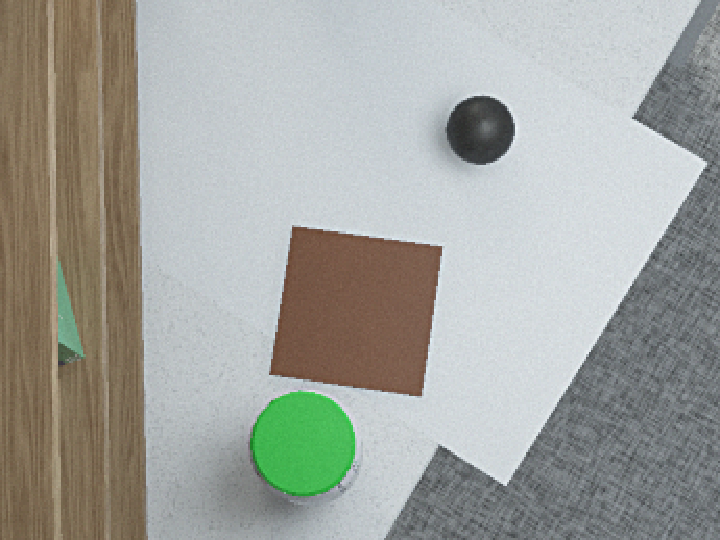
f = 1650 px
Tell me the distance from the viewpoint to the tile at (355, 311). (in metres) 1.093 m
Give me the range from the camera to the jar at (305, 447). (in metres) 0.986 m
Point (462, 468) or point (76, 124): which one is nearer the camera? point (76, 124)
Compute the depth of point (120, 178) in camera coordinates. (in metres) 1.099 m
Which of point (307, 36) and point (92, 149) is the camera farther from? point (307, 36)
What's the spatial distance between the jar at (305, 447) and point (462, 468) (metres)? 0.945 m
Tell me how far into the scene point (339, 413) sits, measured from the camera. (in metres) 0.989 m
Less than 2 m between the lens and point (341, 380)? yes
